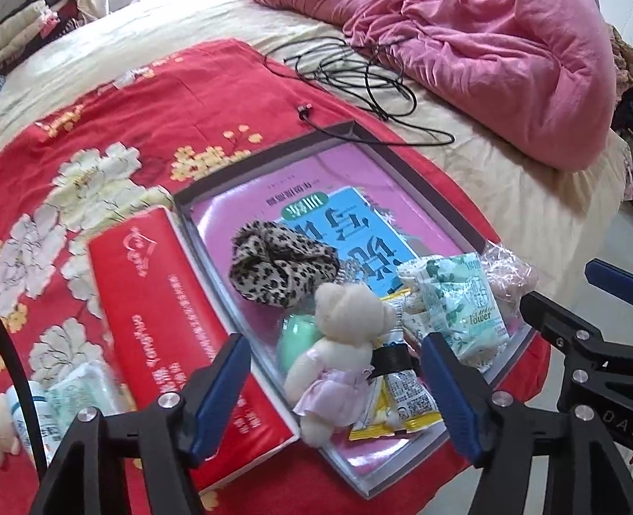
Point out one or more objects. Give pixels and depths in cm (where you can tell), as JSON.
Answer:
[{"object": "shallow grey-rimmed tray", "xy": [286, 148], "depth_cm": 31.6}, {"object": "red floral cloth", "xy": [108, 120], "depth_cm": 37.0}, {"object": "pink skirt", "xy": [336, 393], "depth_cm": 16.1}, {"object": "clear crumpled bag", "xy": [510, 274]}, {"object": "pink quilt", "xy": [490, 35], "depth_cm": 33.8}, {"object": "black cable", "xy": [366, 80]}]

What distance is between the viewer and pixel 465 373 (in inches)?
3.35

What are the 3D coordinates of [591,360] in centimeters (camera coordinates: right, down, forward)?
(11.3, 4.3, 8.3)

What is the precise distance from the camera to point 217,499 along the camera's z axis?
0.163 meters

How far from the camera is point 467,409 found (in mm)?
70

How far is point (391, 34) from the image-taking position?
1.538ft

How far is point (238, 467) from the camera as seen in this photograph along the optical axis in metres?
0.121

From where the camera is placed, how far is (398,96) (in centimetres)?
44.7

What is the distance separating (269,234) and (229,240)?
4.9 centimetres

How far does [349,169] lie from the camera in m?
0.330

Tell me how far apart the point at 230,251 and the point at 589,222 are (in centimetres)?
51.8

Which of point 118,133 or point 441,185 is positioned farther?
point 118,133

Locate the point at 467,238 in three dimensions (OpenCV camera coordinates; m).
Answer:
(0.149, -0.019, 0.274)

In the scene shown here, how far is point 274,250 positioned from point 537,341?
271 mm

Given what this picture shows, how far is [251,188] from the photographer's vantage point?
305 millimetres

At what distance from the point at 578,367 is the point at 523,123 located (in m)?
0.411

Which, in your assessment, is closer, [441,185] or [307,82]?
[441,185]

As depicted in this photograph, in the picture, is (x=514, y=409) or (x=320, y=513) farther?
(x=320, y=513)
